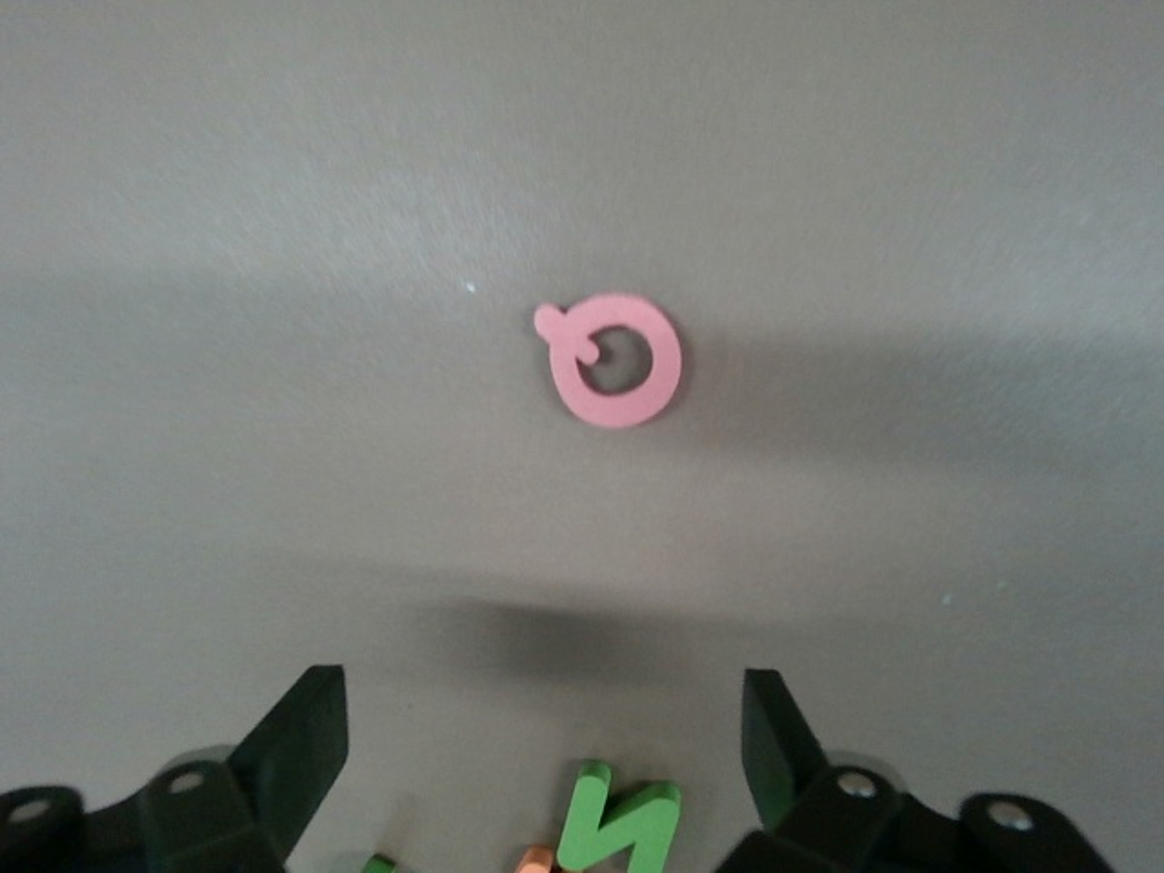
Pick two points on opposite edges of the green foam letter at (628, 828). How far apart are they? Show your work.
True size ≈ 3.0 cm
Edges: (568, 811), (671, 840)
Size in the image = √((671 − 568)² + (840 − 811)²) = 107 px
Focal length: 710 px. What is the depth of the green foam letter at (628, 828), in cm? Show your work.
Depth = focal length × true size / size in the image = 710 × 3.0 / 107 = 19.9 cm
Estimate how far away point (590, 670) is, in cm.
19.7
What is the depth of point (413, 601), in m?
0.199
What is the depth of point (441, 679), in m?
0.202
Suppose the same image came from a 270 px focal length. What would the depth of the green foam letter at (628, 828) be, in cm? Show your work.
Depth = focal length × true size / size in the image = 270 × 3.0 / 107 = 7.6 cm
